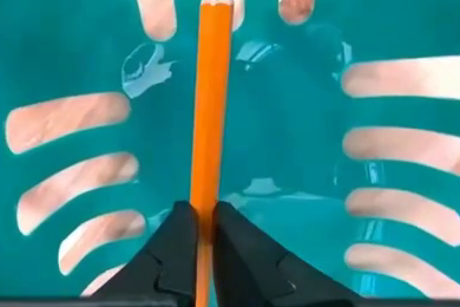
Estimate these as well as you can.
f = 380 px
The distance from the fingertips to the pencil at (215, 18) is 2.2 inches.
